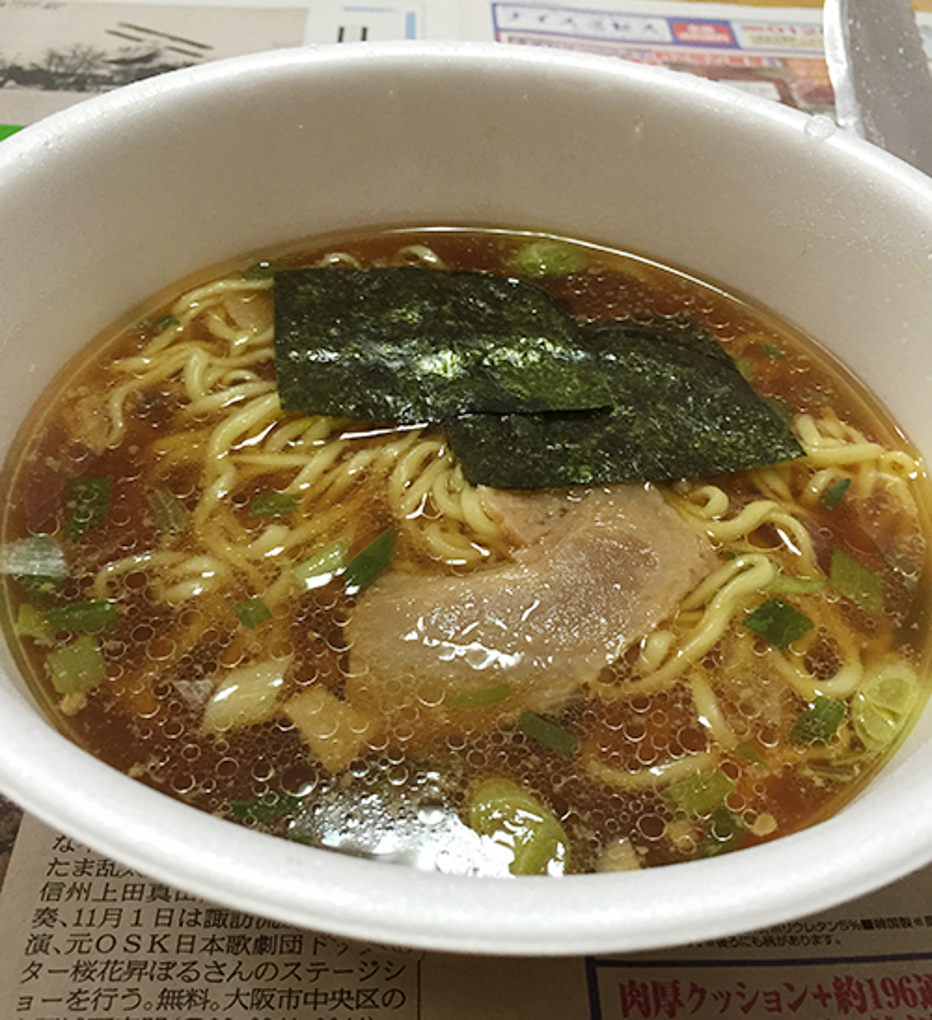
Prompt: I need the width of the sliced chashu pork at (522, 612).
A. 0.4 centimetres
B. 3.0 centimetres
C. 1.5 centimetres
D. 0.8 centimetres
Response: B

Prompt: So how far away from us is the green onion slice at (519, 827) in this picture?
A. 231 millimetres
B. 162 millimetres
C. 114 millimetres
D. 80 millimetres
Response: B

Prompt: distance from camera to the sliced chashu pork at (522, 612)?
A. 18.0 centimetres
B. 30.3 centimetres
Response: A

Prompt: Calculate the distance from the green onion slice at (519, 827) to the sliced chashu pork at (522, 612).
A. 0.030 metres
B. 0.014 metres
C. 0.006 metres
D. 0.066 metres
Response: A

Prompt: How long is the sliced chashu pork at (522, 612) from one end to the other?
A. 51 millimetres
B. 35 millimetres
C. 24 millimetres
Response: A

